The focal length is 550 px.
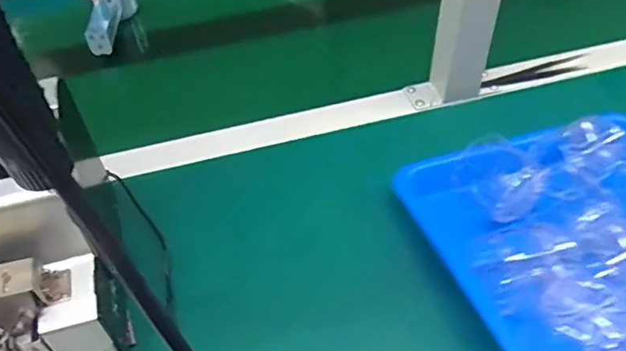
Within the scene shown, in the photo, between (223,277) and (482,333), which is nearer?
(482,333)

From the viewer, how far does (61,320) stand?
0.345 m

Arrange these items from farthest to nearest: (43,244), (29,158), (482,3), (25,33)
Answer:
(25,33)
(482,3)
(43,244)
(29,158)

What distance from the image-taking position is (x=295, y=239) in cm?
48.2

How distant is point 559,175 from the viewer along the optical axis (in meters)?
0.490

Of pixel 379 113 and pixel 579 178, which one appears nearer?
pixel 579 178

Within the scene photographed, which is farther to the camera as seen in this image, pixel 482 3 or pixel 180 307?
pixel 482 3

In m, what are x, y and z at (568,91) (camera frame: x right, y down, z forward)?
(0.272, -0.089, 0.615)

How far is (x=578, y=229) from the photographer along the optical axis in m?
0.417

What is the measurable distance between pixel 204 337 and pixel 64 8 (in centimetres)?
67.3

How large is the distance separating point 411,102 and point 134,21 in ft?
1.341

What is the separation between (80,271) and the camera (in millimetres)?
367

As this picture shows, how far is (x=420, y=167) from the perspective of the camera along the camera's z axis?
50.4 centimetres

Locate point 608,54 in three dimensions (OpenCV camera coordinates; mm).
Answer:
(320, -131, 630)

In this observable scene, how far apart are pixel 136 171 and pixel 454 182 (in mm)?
306

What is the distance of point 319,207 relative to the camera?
19.51 inches

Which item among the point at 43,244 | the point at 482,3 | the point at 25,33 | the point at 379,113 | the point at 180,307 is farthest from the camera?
the point at 25,33

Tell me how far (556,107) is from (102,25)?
535 mm

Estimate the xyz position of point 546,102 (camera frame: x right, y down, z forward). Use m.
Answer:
(0.247, -0.077, 0.606)

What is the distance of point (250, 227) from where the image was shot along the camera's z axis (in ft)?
1.629

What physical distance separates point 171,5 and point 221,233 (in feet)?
1.737

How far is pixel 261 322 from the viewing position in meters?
0.448

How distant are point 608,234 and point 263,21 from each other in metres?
0.502
